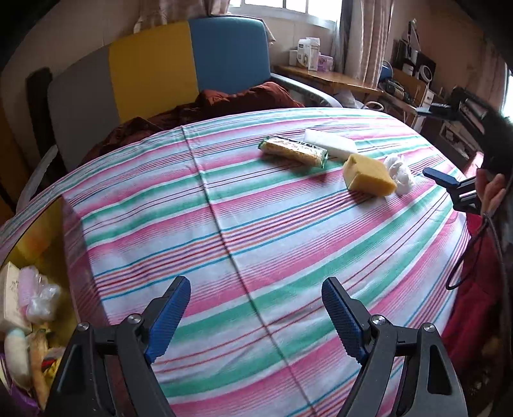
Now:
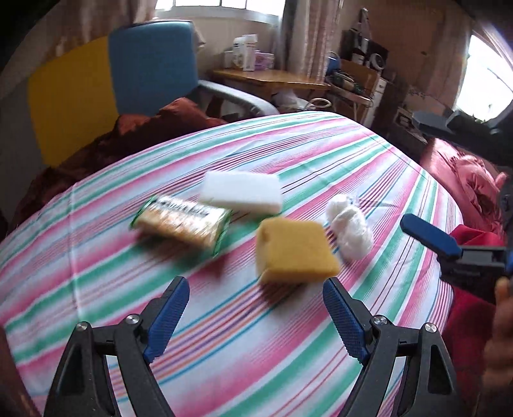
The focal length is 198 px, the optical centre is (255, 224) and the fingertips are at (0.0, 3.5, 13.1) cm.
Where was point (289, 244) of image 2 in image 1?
[367, 166]
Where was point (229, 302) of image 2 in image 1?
[331, 196]
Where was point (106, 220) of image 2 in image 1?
[227, 145]
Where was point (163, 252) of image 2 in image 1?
[282, 166]
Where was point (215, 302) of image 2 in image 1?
[322, 194]
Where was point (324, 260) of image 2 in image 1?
[387, 179]
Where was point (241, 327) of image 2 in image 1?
[340, 209]
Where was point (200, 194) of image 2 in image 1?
[305, 139]
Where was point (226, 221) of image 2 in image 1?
[325, 155]
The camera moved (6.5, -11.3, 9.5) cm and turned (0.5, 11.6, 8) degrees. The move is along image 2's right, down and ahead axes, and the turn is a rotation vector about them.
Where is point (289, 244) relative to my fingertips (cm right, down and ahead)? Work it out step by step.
Match in image 1: (367, 166)
Lens distortion: too large to triangulate
Depth ≈ 16.6 cm
Right of the camera = (x - centre x) × depth / focal length = (289 - 255) × 16.6 / 198 = 2.9 cm
Down from the camera = (y - centre y) × depth / focal length = (244 - 224) × 16.6 / 198 = 1.7 cm
Offset = (right, down, depth) - fingertips = (2.9, 1.7, 16.6) - (0.0, 3.5, 13.1) = (2.9, -1.8, 3.5) cm
Between the fingers? no
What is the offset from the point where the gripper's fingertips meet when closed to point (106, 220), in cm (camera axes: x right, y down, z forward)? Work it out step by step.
Match in image 1: (227, 145)
Lens distortion: too large to triangulate
Depth ≈ 19.8 cm
Right of the camera ≈ -18.9 cm
Down from the camera ≈ -0.6 cm
Offset = (right, down, depth) - fingertips = (-18.9, -0.6, 19.8) - (0.0, 3.5, 13.1) = (-18.9, -4.1, 6.7) cm
Between the fingers? no
